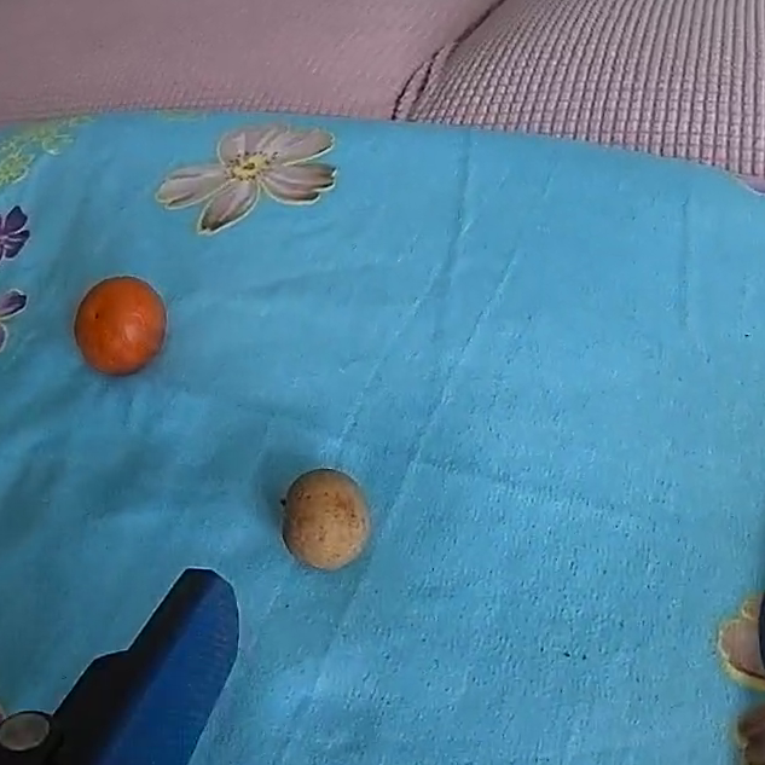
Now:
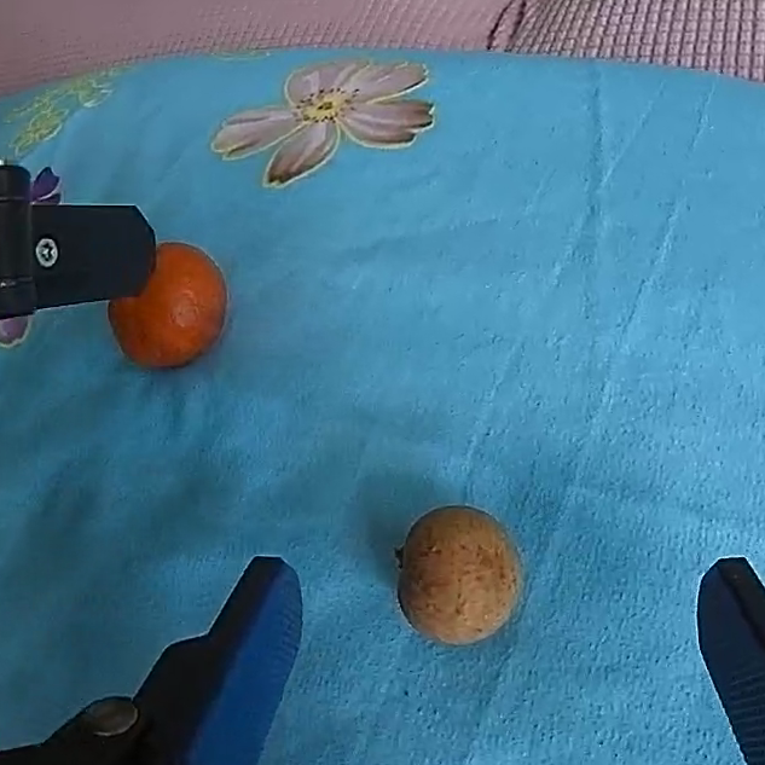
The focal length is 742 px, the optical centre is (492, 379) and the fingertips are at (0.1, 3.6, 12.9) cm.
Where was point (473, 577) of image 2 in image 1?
[332, 515]
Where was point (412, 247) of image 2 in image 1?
[308, 283]
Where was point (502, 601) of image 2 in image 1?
[353, 534]
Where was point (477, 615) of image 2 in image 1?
[335, 543]
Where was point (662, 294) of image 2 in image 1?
[495, 322]
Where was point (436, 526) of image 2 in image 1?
[308, 481]
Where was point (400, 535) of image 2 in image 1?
[285, 489]
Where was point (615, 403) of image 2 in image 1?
[450, 402]
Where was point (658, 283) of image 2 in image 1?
[493, 313]
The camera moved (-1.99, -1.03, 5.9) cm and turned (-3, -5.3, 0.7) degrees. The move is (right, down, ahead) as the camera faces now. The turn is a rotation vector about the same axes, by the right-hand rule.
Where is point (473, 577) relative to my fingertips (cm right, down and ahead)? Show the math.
In image 1: (332, 515)
Lens distortion: small
Without the rotation = (332, 515) rotated by (3, 5.3, -0.7) degrees = (405, 475)
Parallax in y = 475 − 577 = -102 px
Pixels from centre = 475 − 379 = 96 px
Depth = (focal length × move down − pixels from centre × move ahead) ÷ parallax = (742 × (-1.03) − 96 × 5.9) ÷ (-102) = (-764.26 − 566.4) ÷ (-102) = -1330.66 ÷ (-102) = 13.0 cm
Right of the camera = (x − centre x) × depth ÷ focal length = (473 − 492) × 13.0 ÷ 742 = -0.3 cm
Down from the camera = (y − centre y) × depth ÷ focal length = (577 − 379) × 13.0 ÷ 742 = 3.5 cm
Offset = (right, down, depth) − fingertips = (-0.3, 3.5, 13.0) − (0.1, 3.6, 12.9) = (-0.4, -0.1, 0.1) cm
Between the fingers? yes
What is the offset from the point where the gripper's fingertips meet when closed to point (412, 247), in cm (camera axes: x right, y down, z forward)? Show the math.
In image 1: (308, 283)
Lens distortion: too large to triangulate
Estimated depth ≈ 20.8 cm
Right of the camera = (x − centre x) × depth ÷ focal length = (412 − 492) × 20.8 ÷ 742 = -2.2 cm
Down from the camera = (y − centre y) × depth ÷ focal length = (247 − 379) × 20.8 ÷ 742 = -3.7 cm
Offset = (right, down, depth) − fingertips = (-2.2, -3.7, 20.8) − (0.1, 3.6, 12.9) = (-2.3, -7.3, 7.9) cm
Between the fingers? no
